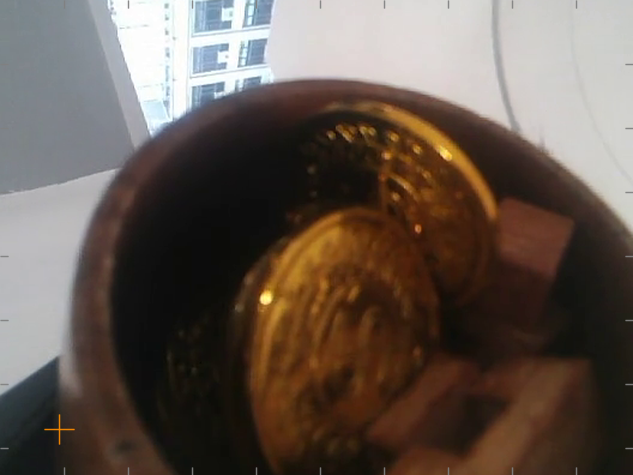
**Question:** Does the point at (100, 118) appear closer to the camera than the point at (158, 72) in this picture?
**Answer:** yes

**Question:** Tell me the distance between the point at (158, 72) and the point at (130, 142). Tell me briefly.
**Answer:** Around 2.191 metres.

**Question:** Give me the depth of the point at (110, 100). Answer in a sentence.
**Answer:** Its depth is about 1.021 metres.

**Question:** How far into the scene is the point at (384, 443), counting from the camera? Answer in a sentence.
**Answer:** The camera is 0.076 metres from the point at (384, 443).

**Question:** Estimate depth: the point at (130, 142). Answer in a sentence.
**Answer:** I'd estimate 0.990 metres.

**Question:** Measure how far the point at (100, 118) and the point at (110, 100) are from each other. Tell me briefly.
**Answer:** Around 0.045 metres.

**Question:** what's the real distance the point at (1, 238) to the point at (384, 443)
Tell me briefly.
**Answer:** approx 0.567 metres

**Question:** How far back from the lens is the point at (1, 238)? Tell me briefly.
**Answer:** Maybe 0.555 metres.

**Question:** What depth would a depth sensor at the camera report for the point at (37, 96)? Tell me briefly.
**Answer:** Maybe 0.991 metres.

